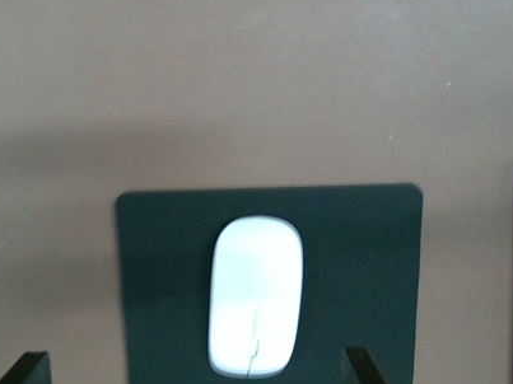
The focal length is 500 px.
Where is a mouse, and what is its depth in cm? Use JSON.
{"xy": [256, 286], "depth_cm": 32.2}
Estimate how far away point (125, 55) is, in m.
0.31
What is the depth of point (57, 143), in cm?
31.9
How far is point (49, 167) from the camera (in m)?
0.32
